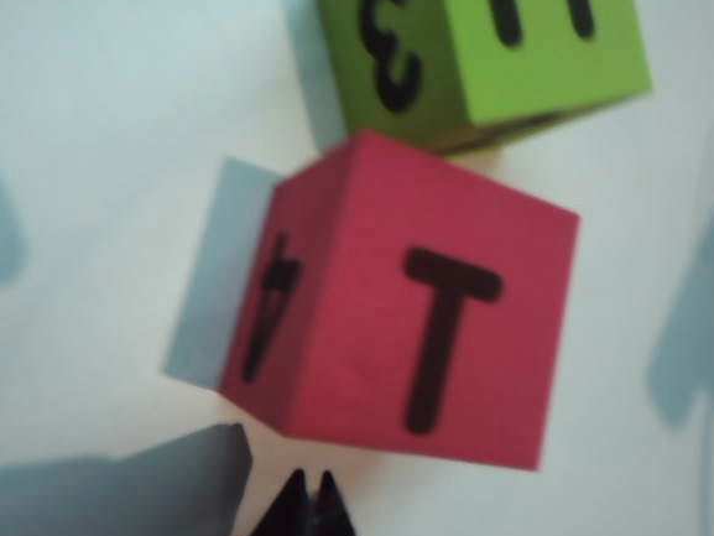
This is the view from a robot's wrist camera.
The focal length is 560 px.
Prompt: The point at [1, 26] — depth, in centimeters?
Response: Its depth is about 11 centimeters.

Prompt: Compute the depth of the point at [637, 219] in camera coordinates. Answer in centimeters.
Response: I'd estimate 19 centimeters.

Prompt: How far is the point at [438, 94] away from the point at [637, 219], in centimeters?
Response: roughly 11 centimeters

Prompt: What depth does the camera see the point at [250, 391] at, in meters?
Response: It's 0.10 meters away.

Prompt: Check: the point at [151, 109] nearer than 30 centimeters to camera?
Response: yep

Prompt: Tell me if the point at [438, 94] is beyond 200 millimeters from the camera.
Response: nope

